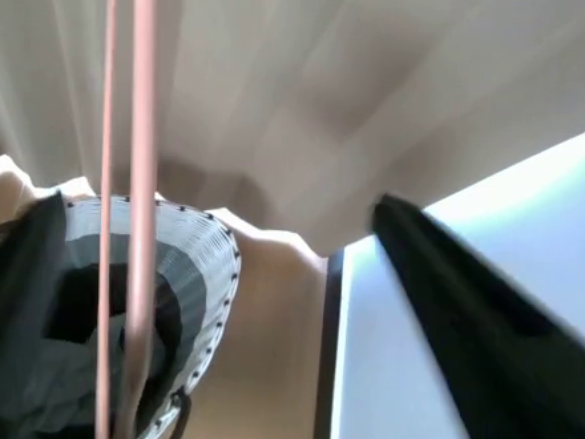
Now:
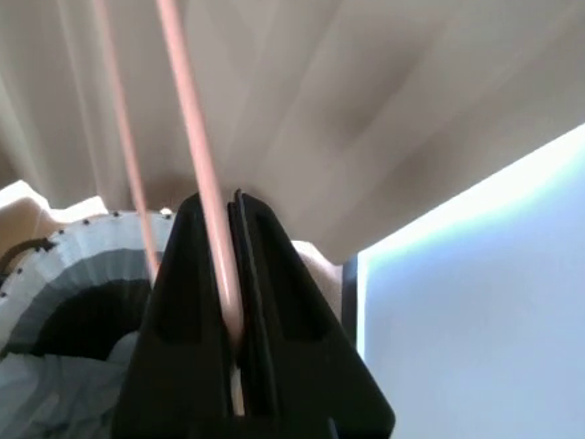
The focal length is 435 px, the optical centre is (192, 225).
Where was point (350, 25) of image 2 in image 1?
[359, 13]
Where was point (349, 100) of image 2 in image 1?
[350, 92]
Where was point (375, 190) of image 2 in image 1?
[368, 185]
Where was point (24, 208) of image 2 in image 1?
[6, 182]
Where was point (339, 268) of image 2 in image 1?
[325, 260]
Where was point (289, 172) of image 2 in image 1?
[282, 162]
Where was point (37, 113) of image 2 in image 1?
[21, 87]
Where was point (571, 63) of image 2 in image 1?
[582, 66]
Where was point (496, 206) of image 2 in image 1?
[489, 208]
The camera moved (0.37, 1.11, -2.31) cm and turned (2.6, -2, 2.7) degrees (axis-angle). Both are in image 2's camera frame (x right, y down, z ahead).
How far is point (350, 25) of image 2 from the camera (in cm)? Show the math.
Same point in image 1: (359, 13)
Lens distortion: small
With the camera's turn undone = (359, 13) rotated by (-2.6, 2, -2.7) degrees = (363, 26)
Parallax in x = 363 − 350 = 13 px
Pixels from centre = 363 − 192 = 171 px
Depth = (focal length × move right − pixels from centre × move ahead) / parallax = (435 × 0.37 − 171 × (-2.31)) / 13 = (160.95 − (-395.01)) / 13 = 555.96 / 13 = 42.8 cm
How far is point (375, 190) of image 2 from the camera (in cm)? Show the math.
Same point in image 1: (368, 185)
Lens distortion: small
With the camera's turn undone = (368, 185) rotated by (-2.6, 2, -2.7) degrees = (384, 196)
Parallax in x = 384 − 375 = 9 px, too small to triangulate
Estimated depth ≈ 75.1 cm
